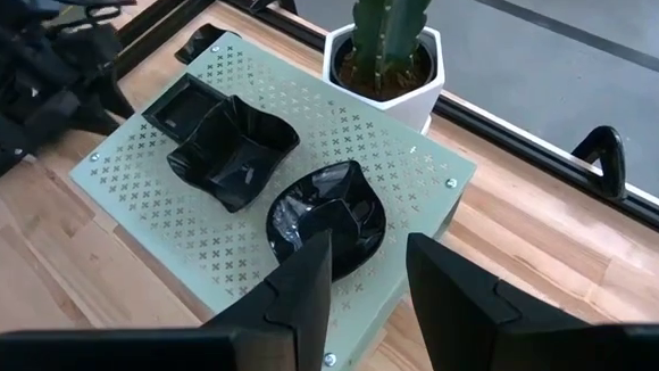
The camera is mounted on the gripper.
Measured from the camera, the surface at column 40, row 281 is 0.483m away.
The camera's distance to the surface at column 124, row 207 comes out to 0.339m.
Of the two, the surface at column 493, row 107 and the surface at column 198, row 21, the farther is the surface at column 493, row 107.
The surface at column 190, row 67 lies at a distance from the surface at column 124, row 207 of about 0.170m.
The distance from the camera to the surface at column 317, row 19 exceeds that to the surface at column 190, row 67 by 1.461m.
